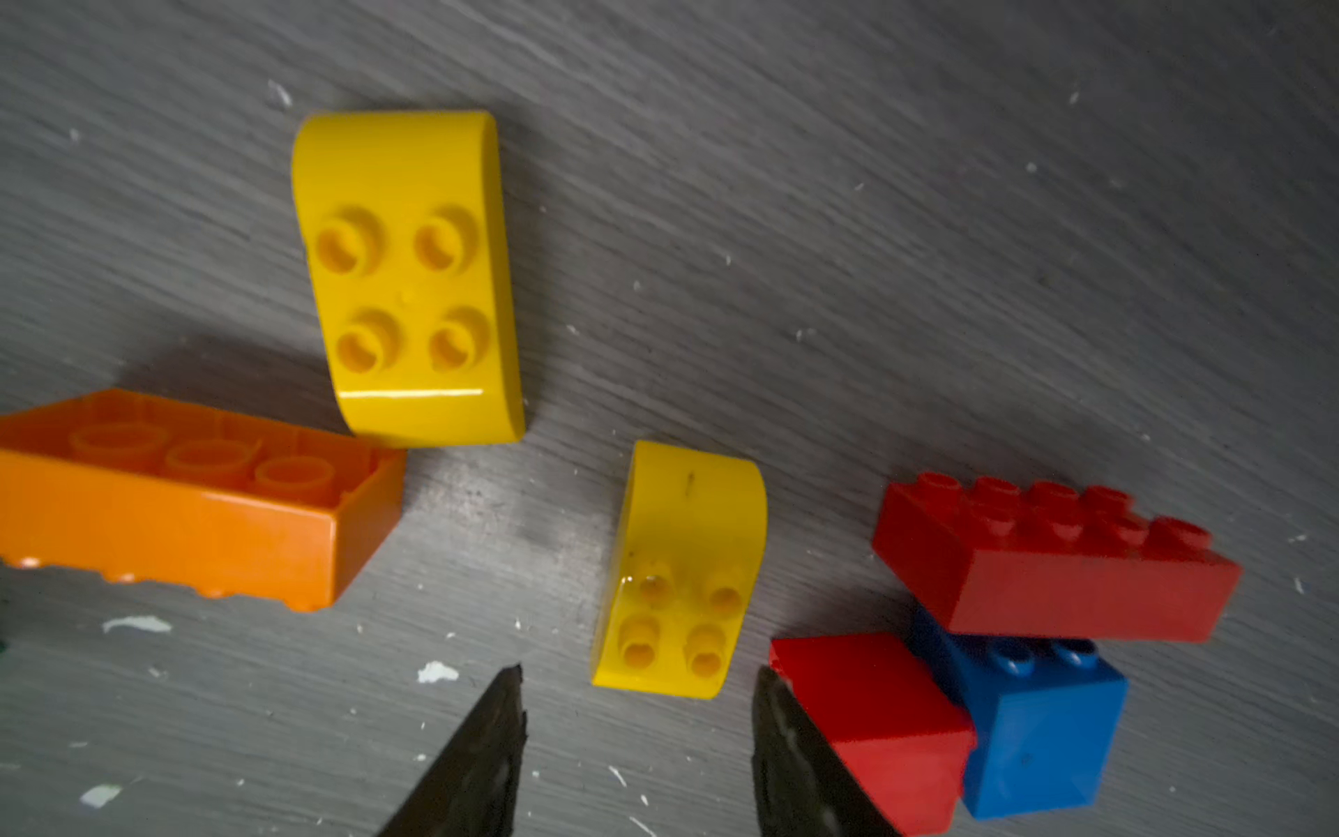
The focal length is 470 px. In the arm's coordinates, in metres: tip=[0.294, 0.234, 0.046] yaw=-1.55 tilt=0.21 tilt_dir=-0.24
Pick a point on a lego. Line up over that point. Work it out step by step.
Lego: pixel (681, 573)
Where the gripper would land: (646, 642)
Offset right in the picture ≈ 0.008 m
Offset up in the picture ≈ 0.016 m
Picture right, in the arm's axes = (cos(yaw), sin(yaw)) = (cos(-1.55), sin(-1.55)) = (0.021, -1.000)
Picture up, in the arm's axes = (-sin(yaw), cos(yaw)) = (1.000, 0.021)
Move = offset right × picture right + offset up × picture up = 0.008 × (0.021, -1.000) + 0.016 × (1.000, 0.021) = (0.016, -0.008) m
Target = tip + move = (0.294, 0.234) + (0.016, -0.008) = (0.310, 0.226) m
Distance to move = √(0.016² + (-0.008)²) = 0.018 m
Lined up to begin with (within 0.02 m)? 0.018 < 0.02, so yes
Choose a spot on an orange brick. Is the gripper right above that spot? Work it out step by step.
Orange brick: pixel (165, 500)
Where the gripper would land: (646, 642)
Offset right in the picture ≈ -0.084 m
Offset up in the picture ≈ 0.040 m
Picture right, in the arm's axes = (cos(yaw), sin(yaw)) = (cos(-1.55), sin(-1.55)) = (0.021, -1.000)
Picture up, in the arm's axes = (-sin(yaw), cos(yaw)) = (1.000, 0.021)
Move = offset right × picture right + offset up × picture up = -0.084 × (0.021, -1.000) + 0.040 × (1.000, 0.021) = (0.038, 0.085) m
Target = tip + move = (0.294, 0.234) + (0.038, 0.085) = (0.332, 0.319) m
Distance to move = √(0.038² + 0.085²) = 0.093 m
Lined up (within 0.02 m)? 0.093 ≥ 0.02, so no
